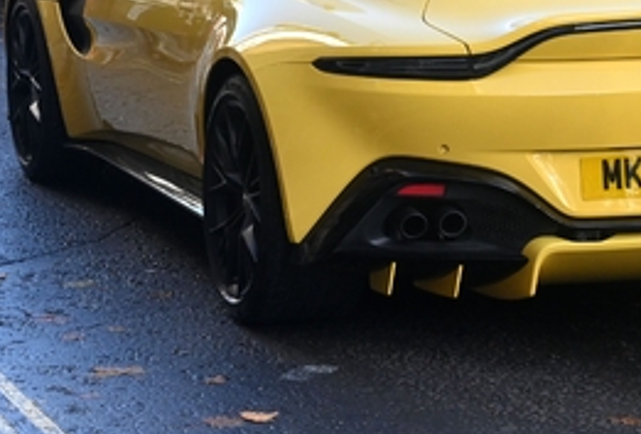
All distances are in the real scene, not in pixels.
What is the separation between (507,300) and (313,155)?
0.98 meters

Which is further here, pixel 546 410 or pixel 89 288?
pixel 89 288

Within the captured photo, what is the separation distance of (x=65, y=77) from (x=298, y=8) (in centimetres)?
225

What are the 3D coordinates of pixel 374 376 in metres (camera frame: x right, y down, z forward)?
(0.14, 0.42, 6.88)

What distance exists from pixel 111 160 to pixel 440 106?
2439 mm

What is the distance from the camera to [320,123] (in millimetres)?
6927

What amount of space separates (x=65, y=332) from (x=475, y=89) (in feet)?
4.89

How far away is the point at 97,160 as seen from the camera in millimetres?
9848

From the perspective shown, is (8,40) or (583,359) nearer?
(583,359)

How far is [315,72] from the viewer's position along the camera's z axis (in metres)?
6.96

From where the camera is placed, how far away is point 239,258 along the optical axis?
293 inches

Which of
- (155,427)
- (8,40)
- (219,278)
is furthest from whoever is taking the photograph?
(8,40)

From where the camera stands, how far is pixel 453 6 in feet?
23.0

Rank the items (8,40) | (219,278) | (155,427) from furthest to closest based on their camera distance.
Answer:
1. (8,40)
2. (219,278)
3. (155,427)

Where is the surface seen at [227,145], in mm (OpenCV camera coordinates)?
(-271, -207, 7501)

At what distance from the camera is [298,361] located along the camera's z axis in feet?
23.1

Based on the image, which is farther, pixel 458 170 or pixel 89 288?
pixel 89 288

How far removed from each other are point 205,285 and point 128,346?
818 mm

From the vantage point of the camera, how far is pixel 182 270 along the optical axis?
8275 millimetres

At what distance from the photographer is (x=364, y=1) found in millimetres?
7188

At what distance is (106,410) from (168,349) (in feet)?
2.15

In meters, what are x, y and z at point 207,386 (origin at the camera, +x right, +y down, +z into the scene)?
(-0.30, 0.44, 6.80)

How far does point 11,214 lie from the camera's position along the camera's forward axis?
9.21m
